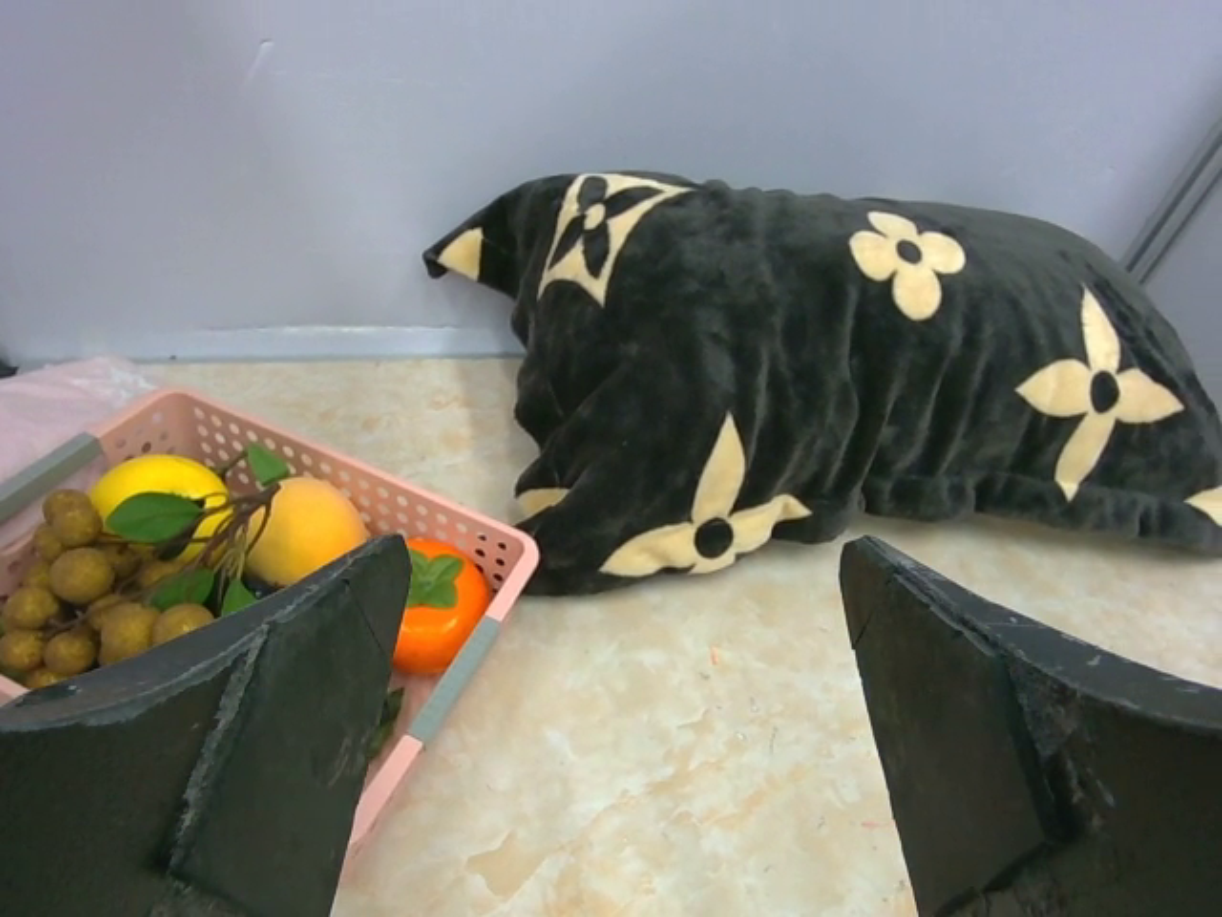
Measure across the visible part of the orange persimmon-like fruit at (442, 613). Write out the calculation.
Real size ≈ 8.0 cm
Opposite edges: (436, 673), (451, 544)
Apparent size = √((451 − 436)² + (673 − 544)²) = 130 px
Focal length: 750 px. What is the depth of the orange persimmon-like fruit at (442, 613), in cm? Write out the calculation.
Distance from the camera = focal length × real size / apparent size = 750 × 8.0 / 130 = 46.2 cm
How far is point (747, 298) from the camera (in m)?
0.515
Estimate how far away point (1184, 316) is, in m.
0.853
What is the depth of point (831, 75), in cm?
66.6
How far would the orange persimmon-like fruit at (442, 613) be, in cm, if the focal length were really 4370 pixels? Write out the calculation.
Distance from the camera = focal length × real size / apparent size = 4370 × 8.0 / 130 = 268.9 cm
